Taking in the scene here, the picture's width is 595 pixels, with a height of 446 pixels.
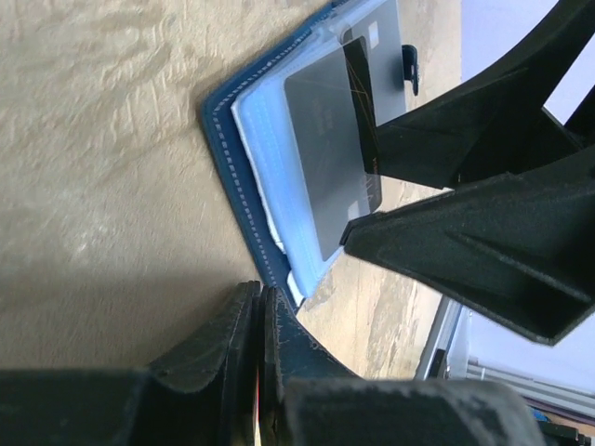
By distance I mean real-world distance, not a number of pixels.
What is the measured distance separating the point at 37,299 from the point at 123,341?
2.8cm

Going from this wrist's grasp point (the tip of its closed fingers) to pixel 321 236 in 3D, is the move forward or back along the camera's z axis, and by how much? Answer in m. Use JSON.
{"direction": "forward", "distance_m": 0.029}

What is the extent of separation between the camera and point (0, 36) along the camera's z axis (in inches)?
2.95

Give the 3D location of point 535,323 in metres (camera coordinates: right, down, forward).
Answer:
(0.083, 0.035, 0.142)

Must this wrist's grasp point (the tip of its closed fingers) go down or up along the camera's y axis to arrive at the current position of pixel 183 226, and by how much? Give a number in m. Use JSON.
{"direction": "up", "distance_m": 0.025}

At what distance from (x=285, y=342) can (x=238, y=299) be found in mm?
36

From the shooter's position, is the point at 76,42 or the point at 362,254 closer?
the point at 76,42

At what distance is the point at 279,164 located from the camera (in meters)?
0.144

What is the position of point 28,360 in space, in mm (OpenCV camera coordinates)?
(-60, 31, 86)

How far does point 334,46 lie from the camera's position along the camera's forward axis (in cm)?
16.1

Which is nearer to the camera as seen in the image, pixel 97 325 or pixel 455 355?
pixel 97 325

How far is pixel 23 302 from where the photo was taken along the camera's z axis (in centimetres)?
8.4

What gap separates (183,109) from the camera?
0.382ft

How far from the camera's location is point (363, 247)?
14.6cm

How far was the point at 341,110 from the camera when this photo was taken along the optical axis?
174 millimetres

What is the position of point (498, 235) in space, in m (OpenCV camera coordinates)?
(0.067, 0.004, 0.135)

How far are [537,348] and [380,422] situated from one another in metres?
0.782

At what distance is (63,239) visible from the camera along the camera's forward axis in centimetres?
9.0

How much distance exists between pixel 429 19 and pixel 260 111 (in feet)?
0.847

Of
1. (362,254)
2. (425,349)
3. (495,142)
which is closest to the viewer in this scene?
(362,254)

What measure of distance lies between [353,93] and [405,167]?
5.0 cm

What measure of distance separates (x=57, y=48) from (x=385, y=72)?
0.528 ft

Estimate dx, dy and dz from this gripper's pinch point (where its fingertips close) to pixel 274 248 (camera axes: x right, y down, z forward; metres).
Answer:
(0.005, -0.016, 0.008)

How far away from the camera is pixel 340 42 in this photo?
0.165 metres

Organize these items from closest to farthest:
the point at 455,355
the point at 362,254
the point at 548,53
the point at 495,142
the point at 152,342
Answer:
the point at 152,342, the point at 362,254, the point at 548,53, the point at 495,142, the point at 455,355

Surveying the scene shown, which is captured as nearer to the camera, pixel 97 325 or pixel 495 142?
pixel 97 325

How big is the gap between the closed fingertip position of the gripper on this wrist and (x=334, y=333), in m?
0.097
